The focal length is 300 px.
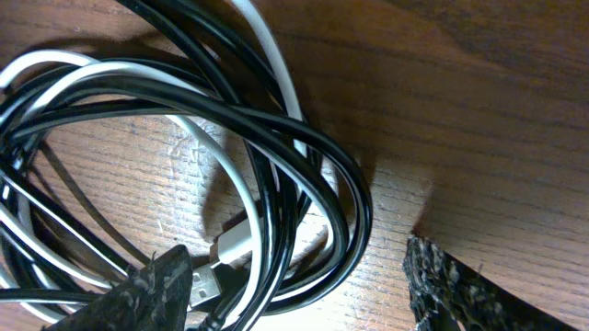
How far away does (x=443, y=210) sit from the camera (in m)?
0.087

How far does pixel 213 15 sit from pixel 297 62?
2.4 centimetres

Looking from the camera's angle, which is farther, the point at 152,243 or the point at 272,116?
the point at 152,243

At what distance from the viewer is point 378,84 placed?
2.94 inches

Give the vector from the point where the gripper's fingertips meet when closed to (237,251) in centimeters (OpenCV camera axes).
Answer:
(-1.7, -0.7, 0.1)

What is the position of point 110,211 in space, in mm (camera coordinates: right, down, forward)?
(-66, 17, 109)

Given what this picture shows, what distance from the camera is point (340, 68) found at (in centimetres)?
7.5

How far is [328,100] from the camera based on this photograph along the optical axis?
0.258ft

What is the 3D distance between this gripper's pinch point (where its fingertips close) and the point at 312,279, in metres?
0.009

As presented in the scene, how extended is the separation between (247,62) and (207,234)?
2.45 inches

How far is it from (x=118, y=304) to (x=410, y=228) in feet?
0.263

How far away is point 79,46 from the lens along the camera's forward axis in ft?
0.271

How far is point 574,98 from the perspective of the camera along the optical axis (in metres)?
0.069

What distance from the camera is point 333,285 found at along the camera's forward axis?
98mm

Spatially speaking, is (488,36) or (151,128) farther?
(151,128)

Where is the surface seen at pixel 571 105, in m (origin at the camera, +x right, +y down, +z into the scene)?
(0.066, -0.014, 0.070)

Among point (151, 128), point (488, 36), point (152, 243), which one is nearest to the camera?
point (488, 36)

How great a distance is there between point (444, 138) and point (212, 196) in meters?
0.072

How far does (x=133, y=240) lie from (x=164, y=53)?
2.85 inches

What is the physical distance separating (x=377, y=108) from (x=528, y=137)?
3.8 centimetres

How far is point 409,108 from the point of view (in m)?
0.076

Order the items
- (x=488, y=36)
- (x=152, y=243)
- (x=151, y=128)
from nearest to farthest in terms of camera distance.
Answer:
(x=488, y=36) < (x=151, y=128) < (x=152, y=243)

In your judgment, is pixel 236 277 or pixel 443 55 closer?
pixel 443 55

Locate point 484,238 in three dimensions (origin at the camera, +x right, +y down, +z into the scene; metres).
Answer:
(0.058, 0.022, 0.089)

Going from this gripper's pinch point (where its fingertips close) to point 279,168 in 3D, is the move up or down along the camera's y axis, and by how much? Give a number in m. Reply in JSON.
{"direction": "up", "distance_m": 0.034}

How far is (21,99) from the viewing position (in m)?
0.088

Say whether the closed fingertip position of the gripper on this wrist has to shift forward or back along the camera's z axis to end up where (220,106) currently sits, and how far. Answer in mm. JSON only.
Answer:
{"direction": "back", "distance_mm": 20}
